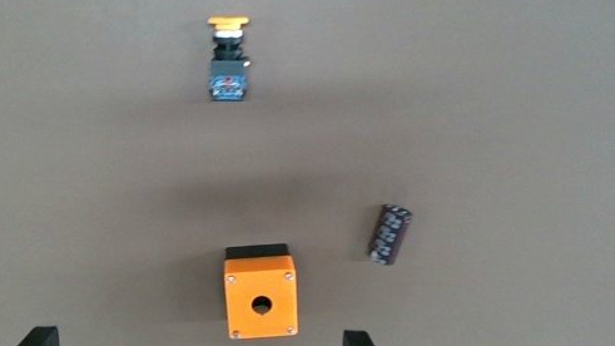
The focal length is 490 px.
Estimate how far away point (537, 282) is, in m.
0.574
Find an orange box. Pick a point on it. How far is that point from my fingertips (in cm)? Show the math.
Where the fingertips would meet: at (205, 342), depth ~ 16.4 cm
Orange box: at (261, 271), depth ~ 49.5 cm
Ahead = object depth - fingertip depth = 49.5 - 16.4 = 33.1 cm
Right of the fingertips ~ 3.5 cm
Down from the fingertips ~ 4.7 cm
Total distance = sqrt(ahead**2 + right**2 + down**2) = sqrt(33.1**2 + 3.5**2 + 4.7**2) = 33.6 cm
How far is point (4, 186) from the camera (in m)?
0.526
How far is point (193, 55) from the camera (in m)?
0.491
